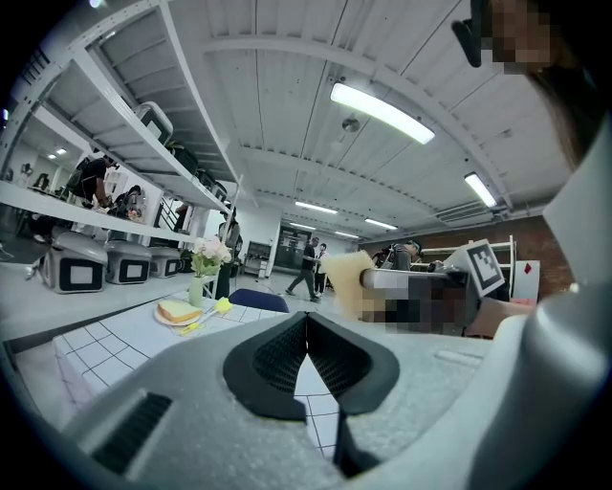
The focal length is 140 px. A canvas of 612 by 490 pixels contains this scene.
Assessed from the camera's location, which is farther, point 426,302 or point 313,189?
point 313,189

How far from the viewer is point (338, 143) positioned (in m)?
1.745

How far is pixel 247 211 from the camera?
4947mm

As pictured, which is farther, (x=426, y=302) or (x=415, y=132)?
(x=415, y=132)

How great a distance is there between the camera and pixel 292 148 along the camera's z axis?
246.3 centimetres

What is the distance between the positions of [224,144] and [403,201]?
3948mm

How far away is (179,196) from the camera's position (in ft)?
4.310

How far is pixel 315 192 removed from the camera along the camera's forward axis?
13.239 feet

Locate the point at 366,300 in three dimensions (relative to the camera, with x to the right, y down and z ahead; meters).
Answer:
(0.070, 0.068, 0.154)

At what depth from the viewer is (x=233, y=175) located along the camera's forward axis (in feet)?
5.217

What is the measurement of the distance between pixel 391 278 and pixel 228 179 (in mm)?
2142

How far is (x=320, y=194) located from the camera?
4063 millimetres

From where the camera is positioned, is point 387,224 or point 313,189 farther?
point 387,224

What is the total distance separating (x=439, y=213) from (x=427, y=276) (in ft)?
15.497

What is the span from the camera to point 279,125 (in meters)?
1.943

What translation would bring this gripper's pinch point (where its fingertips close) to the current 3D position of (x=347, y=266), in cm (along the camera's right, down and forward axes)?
(4.3, -2.2, 6.3)

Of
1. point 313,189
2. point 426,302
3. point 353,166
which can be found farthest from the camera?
point 313,189

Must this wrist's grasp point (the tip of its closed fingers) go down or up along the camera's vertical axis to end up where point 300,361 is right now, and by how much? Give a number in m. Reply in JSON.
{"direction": "down", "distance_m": 0.039}

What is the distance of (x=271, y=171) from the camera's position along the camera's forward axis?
334.0 centimetres

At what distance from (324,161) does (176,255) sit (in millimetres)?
2840

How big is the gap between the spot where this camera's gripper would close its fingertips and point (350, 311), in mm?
70

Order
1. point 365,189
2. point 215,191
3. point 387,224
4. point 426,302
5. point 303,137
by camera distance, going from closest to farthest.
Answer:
1. point 426,302
2. point 215,191
3. point 303,137
4. point 365,189
5. point 387,224

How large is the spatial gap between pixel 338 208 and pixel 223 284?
13.115ft

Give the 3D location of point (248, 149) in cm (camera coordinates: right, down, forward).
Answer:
(-118.9, -187.5, 254.2)

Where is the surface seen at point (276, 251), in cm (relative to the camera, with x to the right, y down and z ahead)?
(-106.4, 35.0, 510.6)

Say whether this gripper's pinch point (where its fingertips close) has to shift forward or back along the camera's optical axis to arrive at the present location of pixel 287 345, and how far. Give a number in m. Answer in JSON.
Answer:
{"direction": "back", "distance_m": 0.033}

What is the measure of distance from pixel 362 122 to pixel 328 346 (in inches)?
95.41
